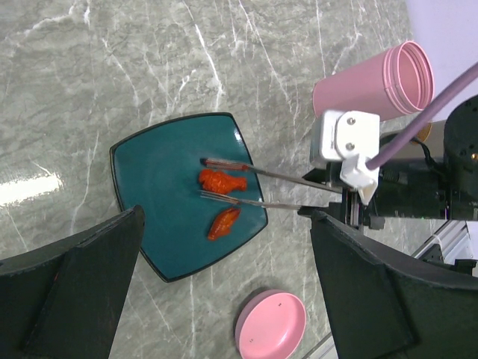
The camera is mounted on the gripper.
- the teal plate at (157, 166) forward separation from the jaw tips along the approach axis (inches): 5.9
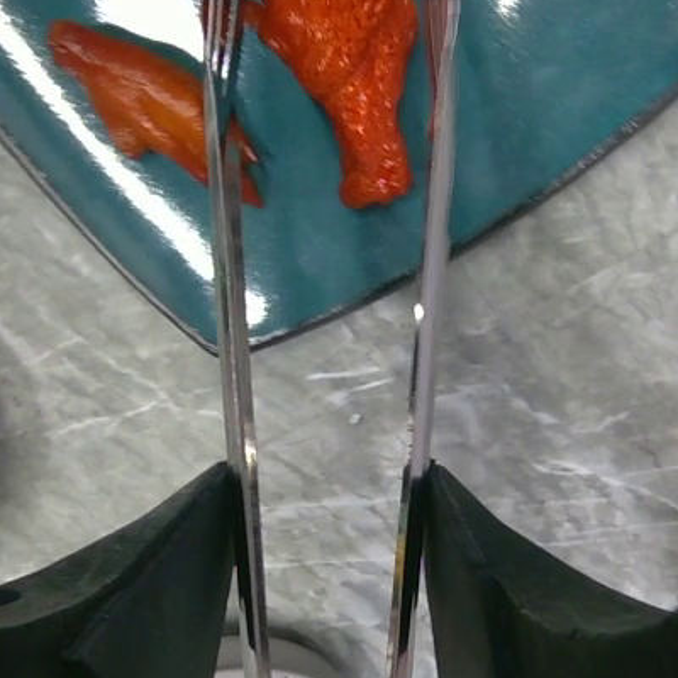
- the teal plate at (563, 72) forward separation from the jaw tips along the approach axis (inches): 3.4
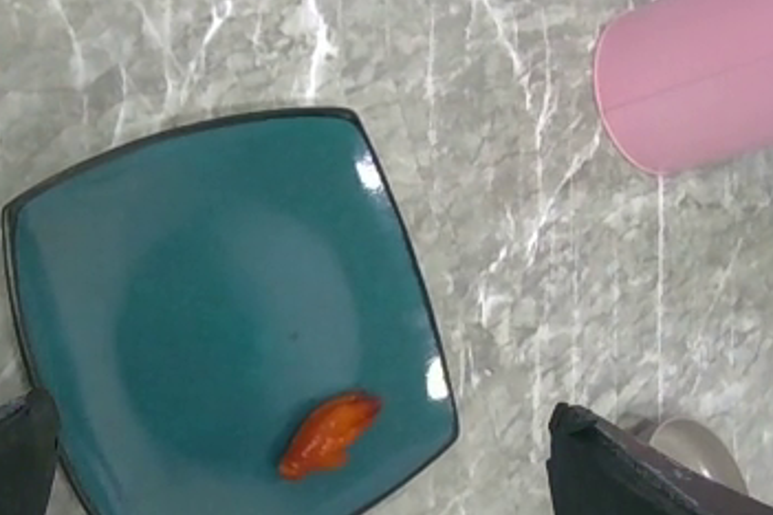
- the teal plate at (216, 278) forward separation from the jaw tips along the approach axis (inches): 6.5
